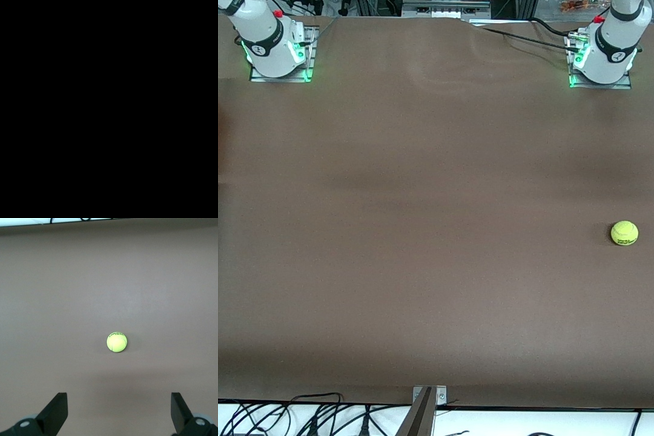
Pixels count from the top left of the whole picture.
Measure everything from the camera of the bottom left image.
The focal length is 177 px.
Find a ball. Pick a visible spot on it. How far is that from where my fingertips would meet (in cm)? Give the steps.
Where the fingertips would meet: pixel (119, 395), depth ≈ 16.4 cm
Ball: pixel (117, 342), depth ≈ 56.0 cm
Ahead = object depth - fingertip depth = 56.0 - 16.4 = 39.6 cm
Right of the fingertips ≈ -3.2 cm
Down from the fingertips ≈ -2.0 cm
Straight-line distance = sqrt(ahead^2 + right^2 + down^2) = sqrt(39.6^2 + (-3.2)^2 + (-2.0)^2) = 39.8 cm
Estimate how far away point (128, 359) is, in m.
0.614
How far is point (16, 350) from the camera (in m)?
0.627
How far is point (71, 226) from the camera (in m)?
0.614
